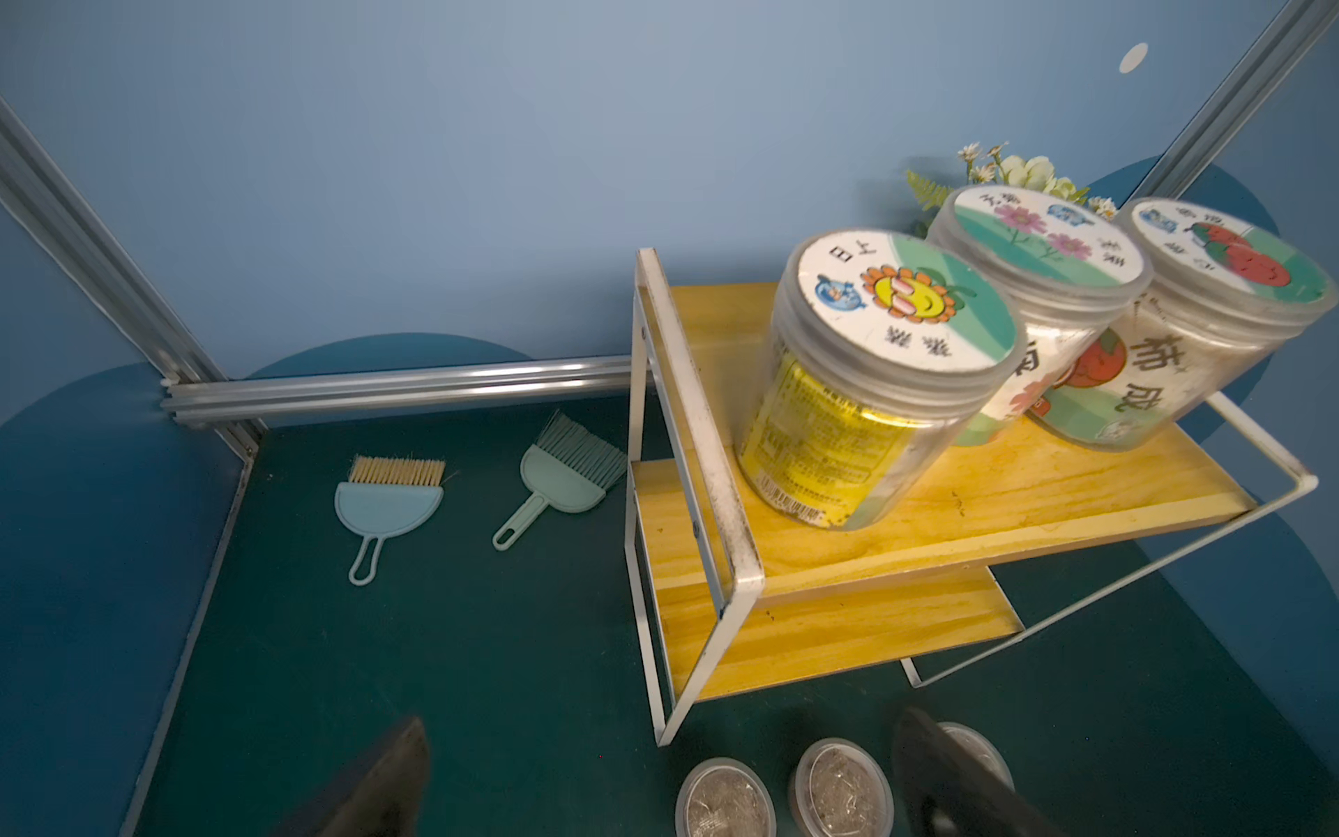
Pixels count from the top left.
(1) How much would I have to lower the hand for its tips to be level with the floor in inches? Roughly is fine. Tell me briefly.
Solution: The drop is 16 inches.
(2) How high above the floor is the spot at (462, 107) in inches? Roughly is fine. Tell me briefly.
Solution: It's 13 inches up.
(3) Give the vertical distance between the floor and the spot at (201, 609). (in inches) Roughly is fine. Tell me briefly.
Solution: Its height is 0 inches.
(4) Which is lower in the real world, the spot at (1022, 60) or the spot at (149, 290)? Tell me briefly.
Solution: It's the spot at (149, 290).
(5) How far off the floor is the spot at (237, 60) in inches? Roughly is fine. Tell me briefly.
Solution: Its height is 14 inches.
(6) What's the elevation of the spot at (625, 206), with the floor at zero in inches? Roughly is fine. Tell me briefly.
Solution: It's 10 inches up.
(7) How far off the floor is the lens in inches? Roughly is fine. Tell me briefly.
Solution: The camera is at 20 inches.
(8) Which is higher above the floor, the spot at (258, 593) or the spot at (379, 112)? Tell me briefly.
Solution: The spot at (379, 112) is higher.
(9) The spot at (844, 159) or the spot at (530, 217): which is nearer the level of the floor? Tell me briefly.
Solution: The spot at (530, 217) is lower.
